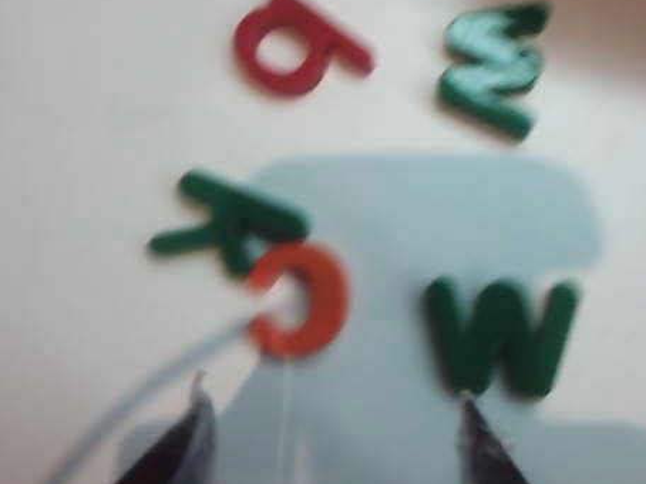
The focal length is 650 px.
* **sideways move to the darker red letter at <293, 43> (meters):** left 0.02
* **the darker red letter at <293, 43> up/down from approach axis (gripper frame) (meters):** up 0.02
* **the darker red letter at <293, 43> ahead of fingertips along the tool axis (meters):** 0.09
